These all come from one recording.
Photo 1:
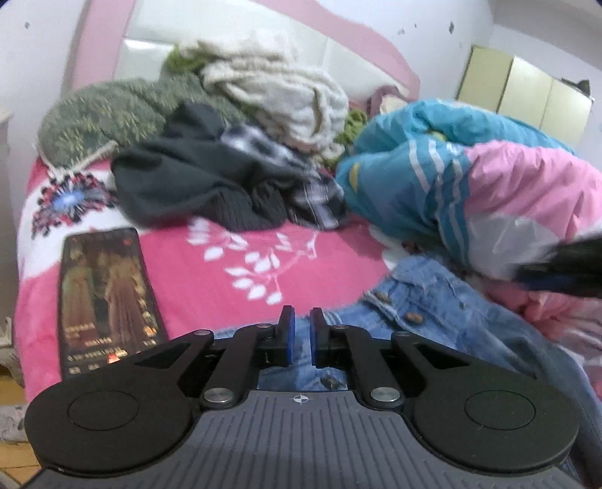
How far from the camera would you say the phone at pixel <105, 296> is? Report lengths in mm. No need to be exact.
158 mm

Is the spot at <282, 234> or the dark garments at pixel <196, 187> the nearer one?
The dark garments at pixel <196, 187>

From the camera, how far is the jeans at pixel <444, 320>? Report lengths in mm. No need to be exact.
244 mm

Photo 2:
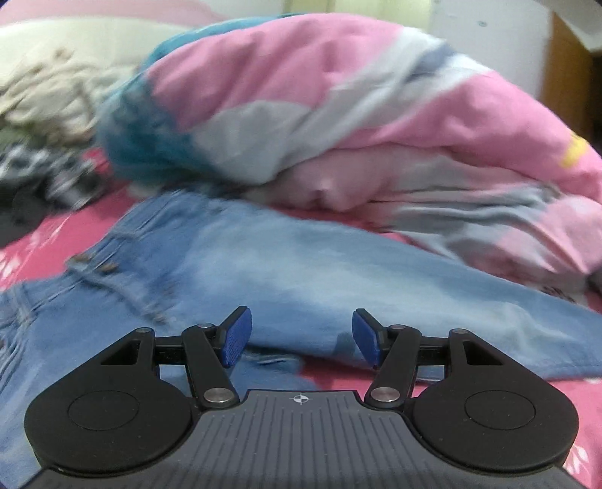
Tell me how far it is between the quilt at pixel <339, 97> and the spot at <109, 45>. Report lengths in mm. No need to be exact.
879 mm

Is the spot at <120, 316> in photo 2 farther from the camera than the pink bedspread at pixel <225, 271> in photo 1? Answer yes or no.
No

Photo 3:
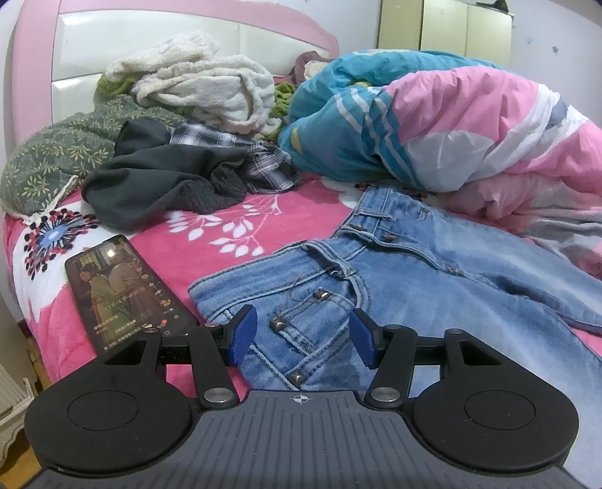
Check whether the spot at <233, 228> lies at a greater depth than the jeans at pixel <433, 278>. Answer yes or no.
Yes

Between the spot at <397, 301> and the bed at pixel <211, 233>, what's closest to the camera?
The spot at <397, 301>

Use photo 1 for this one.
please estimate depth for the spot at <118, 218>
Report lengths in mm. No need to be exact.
235 mm

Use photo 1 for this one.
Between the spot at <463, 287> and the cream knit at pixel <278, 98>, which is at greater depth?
The cream knit at pixel <278, 98>

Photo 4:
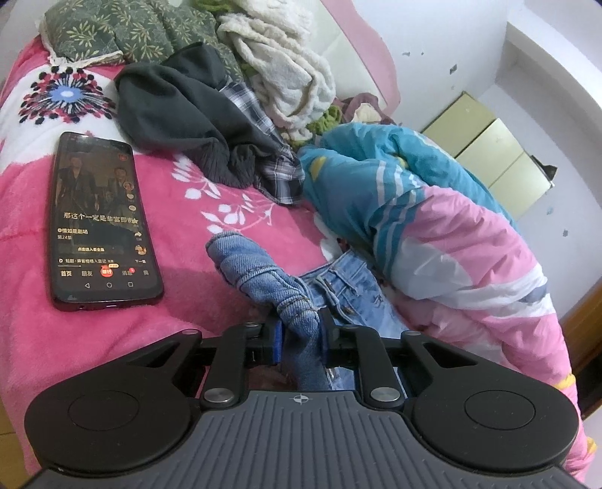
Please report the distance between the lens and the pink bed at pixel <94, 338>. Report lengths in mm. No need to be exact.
109 mm

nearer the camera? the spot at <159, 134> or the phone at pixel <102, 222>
The phone at pixel <102, 222>

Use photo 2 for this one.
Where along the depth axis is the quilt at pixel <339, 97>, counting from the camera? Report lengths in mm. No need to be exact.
249 mm

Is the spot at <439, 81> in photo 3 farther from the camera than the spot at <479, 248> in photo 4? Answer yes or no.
No

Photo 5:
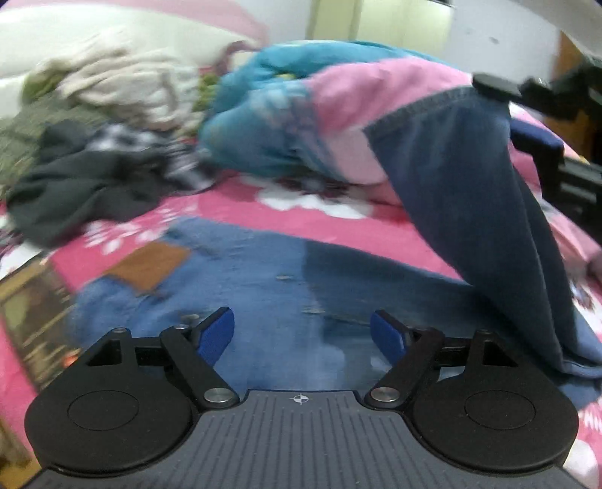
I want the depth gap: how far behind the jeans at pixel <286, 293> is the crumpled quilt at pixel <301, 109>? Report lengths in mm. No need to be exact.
114 mm

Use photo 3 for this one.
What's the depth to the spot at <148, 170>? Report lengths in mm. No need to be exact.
288 mm

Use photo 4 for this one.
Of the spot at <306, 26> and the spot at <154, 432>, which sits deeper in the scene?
The spot at <306, 26>

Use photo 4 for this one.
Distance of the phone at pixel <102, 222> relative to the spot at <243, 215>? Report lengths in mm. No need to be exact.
165 mm

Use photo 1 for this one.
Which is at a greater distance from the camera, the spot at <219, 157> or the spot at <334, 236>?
The spot at <334, 236>

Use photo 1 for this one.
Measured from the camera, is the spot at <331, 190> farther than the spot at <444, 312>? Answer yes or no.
Yes

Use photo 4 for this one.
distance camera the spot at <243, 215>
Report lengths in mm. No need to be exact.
300 mm

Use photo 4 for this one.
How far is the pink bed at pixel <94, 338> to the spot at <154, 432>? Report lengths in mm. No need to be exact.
95 mm

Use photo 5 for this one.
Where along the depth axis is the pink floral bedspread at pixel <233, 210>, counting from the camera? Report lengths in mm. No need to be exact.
356 mm

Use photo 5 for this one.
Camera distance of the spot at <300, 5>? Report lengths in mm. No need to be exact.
1437 mm

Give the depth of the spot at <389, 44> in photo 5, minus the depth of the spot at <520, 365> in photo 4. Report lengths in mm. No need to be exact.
1182 mm

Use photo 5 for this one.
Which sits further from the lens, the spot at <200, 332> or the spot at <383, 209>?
The spot at <383, 209>

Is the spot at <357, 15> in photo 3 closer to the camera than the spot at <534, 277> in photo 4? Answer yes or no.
No

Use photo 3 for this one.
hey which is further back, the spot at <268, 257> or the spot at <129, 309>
The spot at <268, 257>

